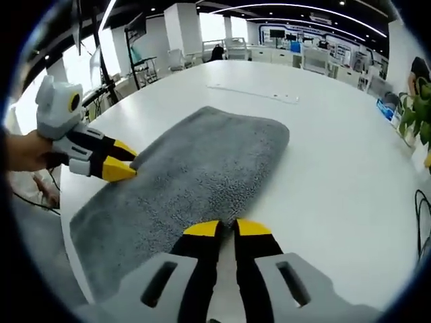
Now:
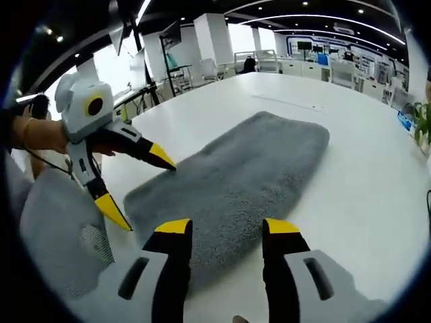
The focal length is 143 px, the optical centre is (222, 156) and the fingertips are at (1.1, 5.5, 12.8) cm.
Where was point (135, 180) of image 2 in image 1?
[81, 199]
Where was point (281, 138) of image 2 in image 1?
[225, 137]
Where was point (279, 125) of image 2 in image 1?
[224, 122]
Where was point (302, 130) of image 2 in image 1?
[253, 127]
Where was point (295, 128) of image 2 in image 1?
[244, 125]
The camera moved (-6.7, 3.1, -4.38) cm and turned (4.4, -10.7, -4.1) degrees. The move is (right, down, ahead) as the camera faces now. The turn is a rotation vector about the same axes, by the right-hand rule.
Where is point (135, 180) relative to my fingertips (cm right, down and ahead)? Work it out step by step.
Same point in image 1: (81, 199)
Lens distortion: too large to triangulate
Depth by eye: about 25.0 cm
Right of the camera: about -18.0 cm
Down from the camera: about 4.7 cm
Offset = (right, down, depth) - fingertips = (-18.0, 4.7, 25.0) - (1.1, 5.5, 12.8) = (-19.1, -0.8, 12.2) cm
If I closed now, would that point be between the fingertips? no
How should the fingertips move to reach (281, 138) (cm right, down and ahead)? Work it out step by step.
Same point in image 1: (225, 137)
Lens distortion: too large to triangulate
Depth by eye: about 23.8 cm
Right of the camera: about 10.3 cm
Down from the camera: about -3.3 cm
Offset = (right, down, depth) - fingertips = (10.3, -3.3, 23.8) - (1.1, 5.5, 12.8) = (9.2, -8.8, 11.0) cm
If I closed now, would that point be between the fingertips? no
